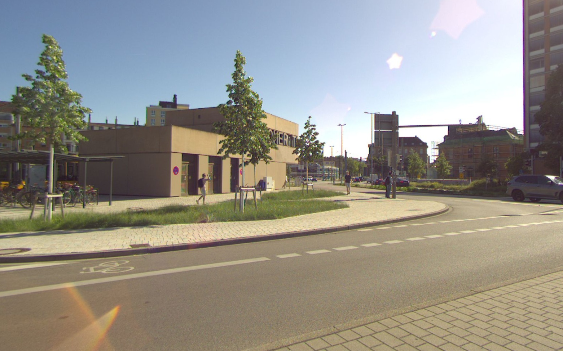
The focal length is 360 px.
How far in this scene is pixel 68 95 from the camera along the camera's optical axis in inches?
440

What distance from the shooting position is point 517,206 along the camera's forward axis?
1619 cm

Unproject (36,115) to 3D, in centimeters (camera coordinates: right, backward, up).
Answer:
(-745, -1079, 177)

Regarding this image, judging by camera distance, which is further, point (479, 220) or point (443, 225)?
point (479, 220)

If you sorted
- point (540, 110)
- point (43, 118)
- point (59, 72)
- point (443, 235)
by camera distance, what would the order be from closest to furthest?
point (443, 235) < point (43, 118) < point (59, 72) < point (540, 110)

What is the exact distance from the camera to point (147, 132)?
2395 cm

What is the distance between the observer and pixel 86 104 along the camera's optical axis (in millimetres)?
11653

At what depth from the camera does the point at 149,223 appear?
1084 cm

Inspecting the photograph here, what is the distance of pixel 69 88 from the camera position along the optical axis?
11484 millimetres

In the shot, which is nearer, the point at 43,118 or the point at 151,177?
the point at 43,118

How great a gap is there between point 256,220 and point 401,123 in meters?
19.0

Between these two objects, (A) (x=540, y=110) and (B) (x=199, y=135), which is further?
(A) (x=540, y=110)

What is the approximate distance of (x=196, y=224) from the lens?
10.0 meters

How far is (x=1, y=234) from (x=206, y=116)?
25.0 m

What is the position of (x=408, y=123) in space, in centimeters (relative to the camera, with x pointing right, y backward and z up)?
(954, -2643, 374)

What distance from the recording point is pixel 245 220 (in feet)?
36.7

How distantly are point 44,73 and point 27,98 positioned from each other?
104 cm

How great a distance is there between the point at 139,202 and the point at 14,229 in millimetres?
9044

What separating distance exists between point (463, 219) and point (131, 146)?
69.4 ft

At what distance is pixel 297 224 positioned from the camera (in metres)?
9.80

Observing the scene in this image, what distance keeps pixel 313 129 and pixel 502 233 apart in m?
18.9

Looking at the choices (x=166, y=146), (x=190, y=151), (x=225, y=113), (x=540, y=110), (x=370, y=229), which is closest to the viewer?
(x=370, y=229)

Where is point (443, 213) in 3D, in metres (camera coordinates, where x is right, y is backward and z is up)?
(6.27, -13.81, -1.40)
